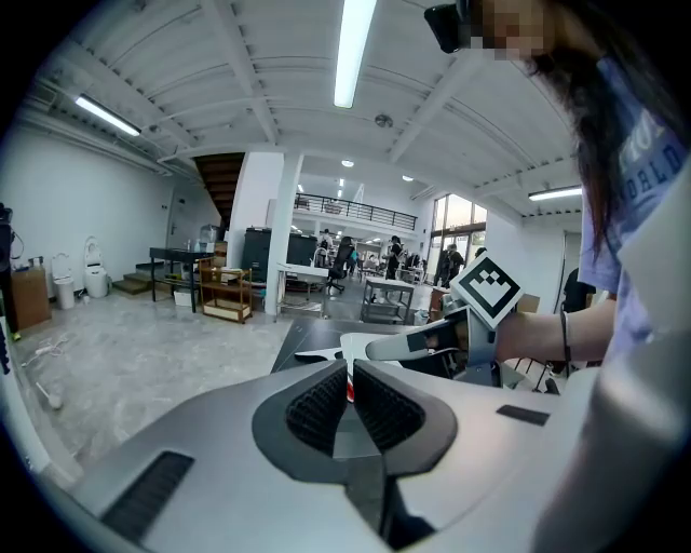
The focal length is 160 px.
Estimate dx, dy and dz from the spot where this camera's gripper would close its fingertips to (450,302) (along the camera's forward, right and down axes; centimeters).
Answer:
(6.5, 11.5, -2.3)

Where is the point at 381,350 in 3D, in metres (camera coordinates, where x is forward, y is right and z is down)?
(0.187, 0.041, 0.089)

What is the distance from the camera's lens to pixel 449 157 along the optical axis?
2000 millimetres

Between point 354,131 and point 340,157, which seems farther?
point 340,157

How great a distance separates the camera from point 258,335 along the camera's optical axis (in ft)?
5.87

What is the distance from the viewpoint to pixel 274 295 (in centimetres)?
220.3

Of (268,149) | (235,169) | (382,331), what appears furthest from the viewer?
(235,169)

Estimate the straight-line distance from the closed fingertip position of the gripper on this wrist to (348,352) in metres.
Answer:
0.44

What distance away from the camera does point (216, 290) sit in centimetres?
219.9

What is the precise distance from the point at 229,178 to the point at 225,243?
4.887ft

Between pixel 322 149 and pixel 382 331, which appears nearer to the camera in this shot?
pixel 382 331

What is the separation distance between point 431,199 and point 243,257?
18.593 feet

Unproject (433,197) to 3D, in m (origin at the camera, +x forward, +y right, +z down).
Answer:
(4.859, 2.909, -2.754)

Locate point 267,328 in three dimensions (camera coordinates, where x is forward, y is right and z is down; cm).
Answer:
(198.6, -106.9, 67.7)

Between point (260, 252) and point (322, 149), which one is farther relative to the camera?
point (260, 252)

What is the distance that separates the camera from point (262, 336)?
5.883 feet

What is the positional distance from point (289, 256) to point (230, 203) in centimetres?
265.4

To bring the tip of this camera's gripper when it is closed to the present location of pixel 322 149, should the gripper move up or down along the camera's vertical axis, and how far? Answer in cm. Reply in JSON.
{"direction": "up", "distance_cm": 207.1}

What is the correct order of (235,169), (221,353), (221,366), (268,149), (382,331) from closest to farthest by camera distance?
(382,331), (221,366), (221,353), (268,149), (235,169)

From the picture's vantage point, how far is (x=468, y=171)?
216.8 cm

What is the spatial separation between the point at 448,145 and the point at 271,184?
3.69 metres

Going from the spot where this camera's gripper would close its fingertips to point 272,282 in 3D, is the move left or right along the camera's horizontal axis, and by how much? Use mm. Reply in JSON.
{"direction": "left", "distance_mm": 1161}

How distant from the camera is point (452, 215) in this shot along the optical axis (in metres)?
4.96

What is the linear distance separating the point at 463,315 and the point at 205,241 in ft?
14.64

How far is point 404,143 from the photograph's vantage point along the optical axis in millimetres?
1805

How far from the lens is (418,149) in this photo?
6.767 feet

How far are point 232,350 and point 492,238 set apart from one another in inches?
247.31
